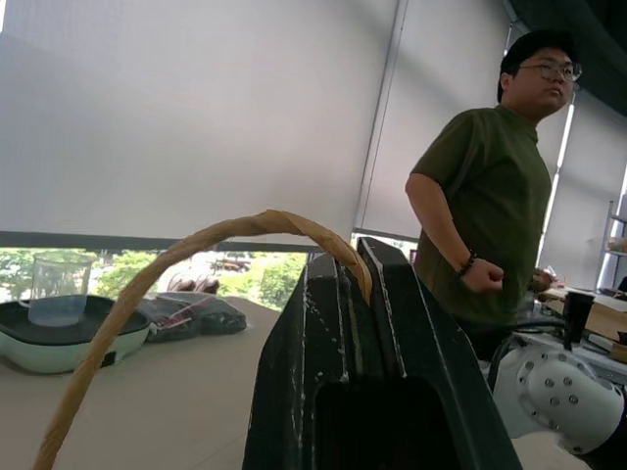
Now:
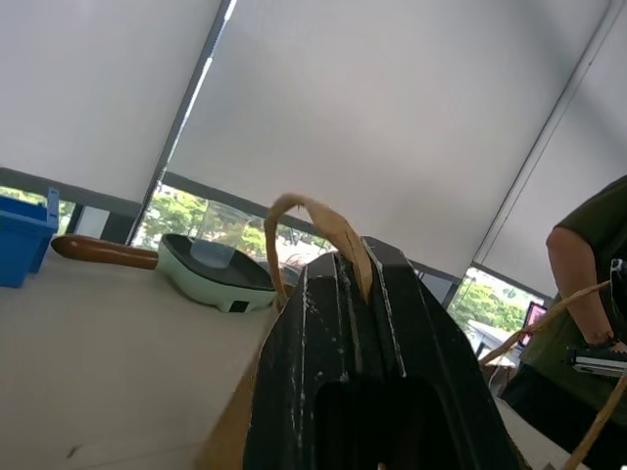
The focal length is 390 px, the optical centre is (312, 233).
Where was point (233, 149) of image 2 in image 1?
[60, 183]
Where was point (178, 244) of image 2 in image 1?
[7, 317]
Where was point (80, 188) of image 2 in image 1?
out of view
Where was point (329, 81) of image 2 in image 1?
[153, 87]
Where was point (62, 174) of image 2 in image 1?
out of view
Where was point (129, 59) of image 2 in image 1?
out of view
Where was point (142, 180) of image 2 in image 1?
out of view
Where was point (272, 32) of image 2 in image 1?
[66, 43]
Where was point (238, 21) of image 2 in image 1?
[14, 34]
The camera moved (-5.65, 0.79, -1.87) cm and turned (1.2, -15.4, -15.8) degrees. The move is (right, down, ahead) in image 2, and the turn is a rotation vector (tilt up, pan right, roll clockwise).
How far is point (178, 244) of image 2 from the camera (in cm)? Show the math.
Same point in image 1: (7, 317)
Lens distortion: small
Corrected for the turn = (7, 317) rotated by (-1.2, 15.4, 15.8) degrees = (138, 252)
Shift in x = 138 - 178 = -40 px
Pixels from centre = 138 - 312 = -174 px
Depth = (focal length * move right - pixels from centre * move ahead) / shift = (390 * (-5.65) - (-174) * (-1.87)) / (-40) = (-2203.5 - 325.38) / (-40) = -2528.88 / (-40) = 63.2 cm
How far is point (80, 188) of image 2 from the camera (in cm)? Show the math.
Same point in image 1: out of view, so can't triangulate
Estimated depth ~ 68.1 cm
